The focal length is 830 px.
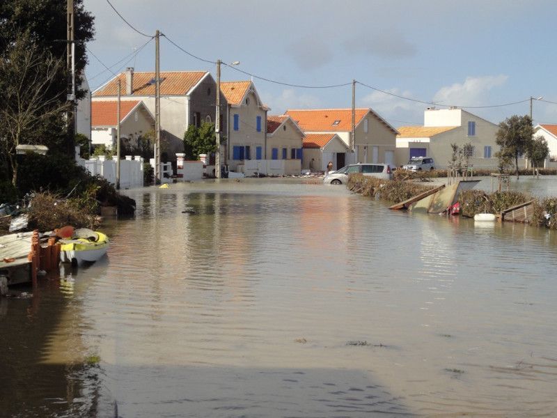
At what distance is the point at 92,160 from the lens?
1489 inches

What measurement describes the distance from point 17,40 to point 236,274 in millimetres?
13221

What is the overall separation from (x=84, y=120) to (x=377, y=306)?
43.8 metres

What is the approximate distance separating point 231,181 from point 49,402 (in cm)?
4865

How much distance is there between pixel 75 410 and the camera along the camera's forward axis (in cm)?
743

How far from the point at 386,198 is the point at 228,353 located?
29027mm

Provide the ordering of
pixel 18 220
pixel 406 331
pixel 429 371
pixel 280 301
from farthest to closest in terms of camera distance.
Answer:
pixel 18 220, pixel 280 301, pixel 406 331, pixel 429 371

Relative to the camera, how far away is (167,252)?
1820 centimetres

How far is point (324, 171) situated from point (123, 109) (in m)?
25.7

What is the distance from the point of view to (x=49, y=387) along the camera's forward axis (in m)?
8.10

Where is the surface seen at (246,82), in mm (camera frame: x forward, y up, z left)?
(70812, 10729, 2690)

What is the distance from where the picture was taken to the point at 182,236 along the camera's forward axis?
2145 centimetres

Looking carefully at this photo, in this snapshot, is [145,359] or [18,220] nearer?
[145,359]

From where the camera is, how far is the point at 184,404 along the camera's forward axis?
7.69 metres

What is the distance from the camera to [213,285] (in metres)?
14.1

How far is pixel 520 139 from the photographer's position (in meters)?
77.1

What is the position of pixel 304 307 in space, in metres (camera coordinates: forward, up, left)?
(12.27, -1.45, -0.38)

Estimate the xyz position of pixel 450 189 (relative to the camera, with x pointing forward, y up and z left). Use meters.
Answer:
(30.89, 0.73, -6.36)

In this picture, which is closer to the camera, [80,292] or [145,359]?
[145,359]

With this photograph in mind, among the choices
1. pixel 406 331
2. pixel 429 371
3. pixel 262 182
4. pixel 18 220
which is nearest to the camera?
pixel 429 371

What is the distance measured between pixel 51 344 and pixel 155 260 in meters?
7.12

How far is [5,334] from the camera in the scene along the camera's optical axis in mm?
10281
